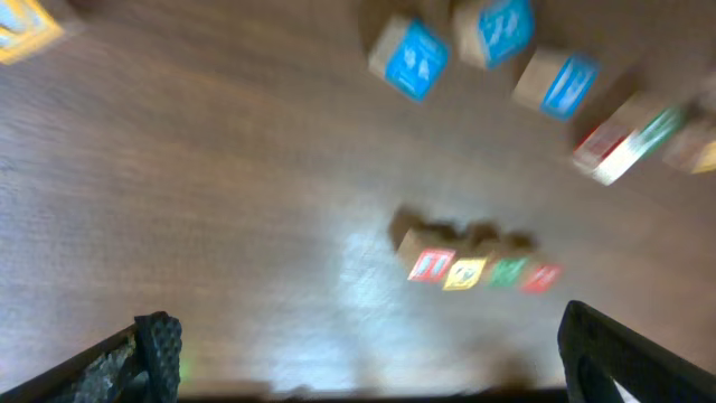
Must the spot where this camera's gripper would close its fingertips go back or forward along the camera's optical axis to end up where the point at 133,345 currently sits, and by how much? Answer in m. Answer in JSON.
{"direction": "back", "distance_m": 0.022}

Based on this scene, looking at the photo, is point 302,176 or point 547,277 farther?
point 547,277

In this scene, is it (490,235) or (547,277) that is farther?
(547,277)

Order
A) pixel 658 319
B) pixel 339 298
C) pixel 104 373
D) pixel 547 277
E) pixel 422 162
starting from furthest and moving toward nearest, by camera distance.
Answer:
pixel 658 319 > pixel 547 277 > pixel 339 298 > pixel 422 162 > pixel 104 373

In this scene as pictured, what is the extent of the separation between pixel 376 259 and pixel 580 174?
20.4 cm

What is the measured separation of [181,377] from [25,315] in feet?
0.820

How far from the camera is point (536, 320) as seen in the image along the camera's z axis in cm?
43.8

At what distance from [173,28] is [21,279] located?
0.194 m

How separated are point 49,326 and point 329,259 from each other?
207 millimetres

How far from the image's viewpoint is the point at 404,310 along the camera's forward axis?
1.182 ft

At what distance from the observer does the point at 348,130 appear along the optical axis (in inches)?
9.74

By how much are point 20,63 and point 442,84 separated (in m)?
0.237

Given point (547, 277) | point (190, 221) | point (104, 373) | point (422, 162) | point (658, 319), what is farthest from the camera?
point (658, 319)

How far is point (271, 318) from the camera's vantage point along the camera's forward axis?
12.43 inches

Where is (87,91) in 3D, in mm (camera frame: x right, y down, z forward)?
(-146, -60, 194)

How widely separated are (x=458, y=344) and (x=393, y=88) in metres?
0.310

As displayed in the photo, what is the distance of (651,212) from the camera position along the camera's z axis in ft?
1.287

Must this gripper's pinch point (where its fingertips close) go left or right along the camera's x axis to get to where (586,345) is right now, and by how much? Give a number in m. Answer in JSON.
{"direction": "right", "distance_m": 0.050}

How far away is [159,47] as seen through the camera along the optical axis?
0.193 meters

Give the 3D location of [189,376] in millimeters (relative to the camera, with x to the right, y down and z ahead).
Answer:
(-152, 157, 324)

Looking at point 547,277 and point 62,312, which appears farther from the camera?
point 547,277

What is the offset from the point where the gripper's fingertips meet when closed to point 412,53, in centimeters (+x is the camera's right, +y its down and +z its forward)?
(3.1, -11.6, 10.6)

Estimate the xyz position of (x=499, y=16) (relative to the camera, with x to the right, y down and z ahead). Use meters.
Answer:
(0.080, -0.106, 0.205)

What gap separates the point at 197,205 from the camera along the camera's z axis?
0.244 meters

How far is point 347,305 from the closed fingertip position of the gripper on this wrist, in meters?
0.247

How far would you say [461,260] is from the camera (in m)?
0.303

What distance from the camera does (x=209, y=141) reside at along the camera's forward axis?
0.226 metres
